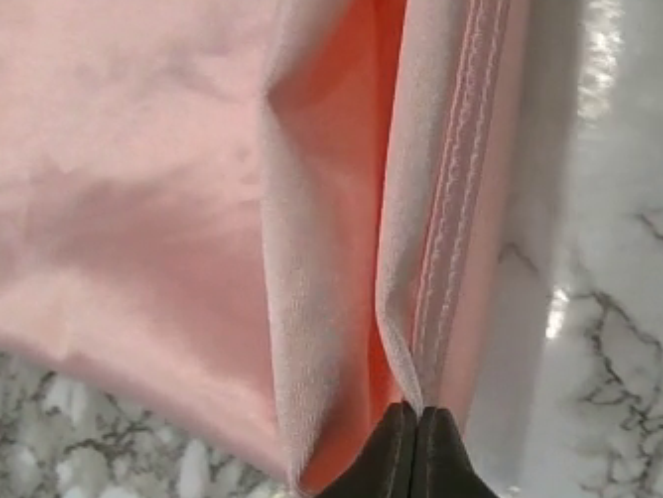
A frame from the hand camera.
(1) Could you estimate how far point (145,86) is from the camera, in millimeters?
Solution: 250
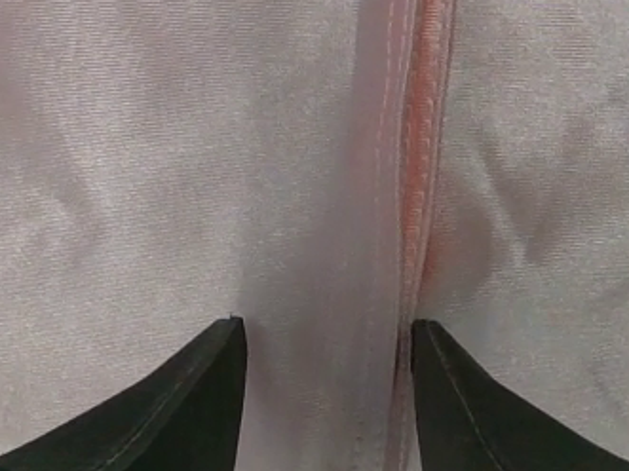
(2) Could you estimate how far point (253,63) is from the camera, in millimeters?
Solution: 143
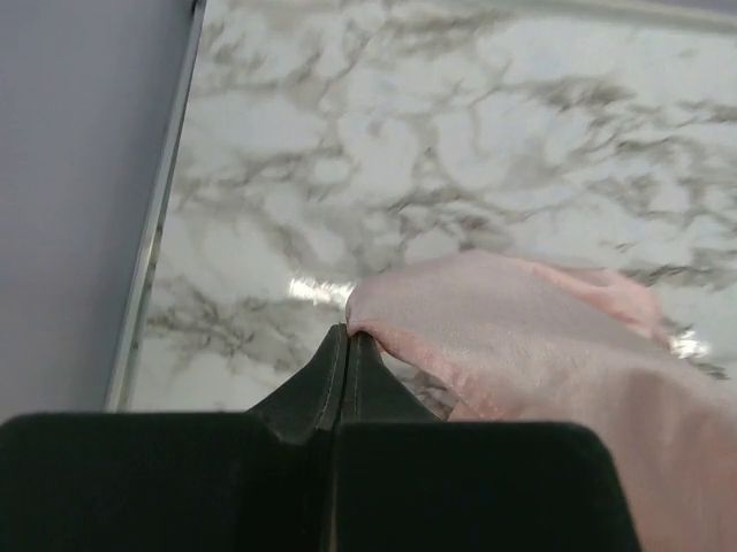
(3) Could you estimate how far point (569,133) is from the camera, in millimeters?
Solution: 434
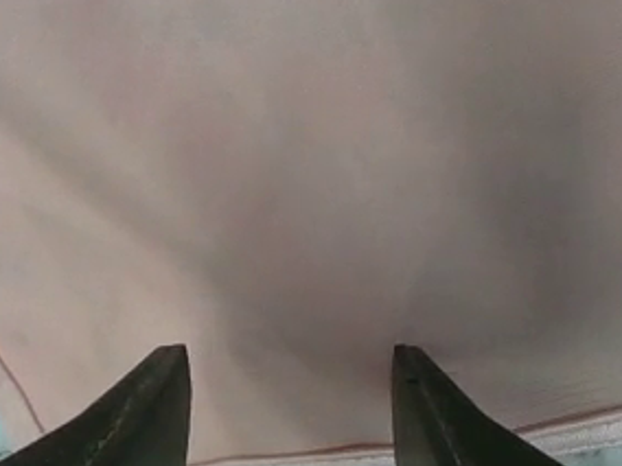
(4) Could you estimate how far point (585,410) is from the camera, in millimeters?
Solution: 148
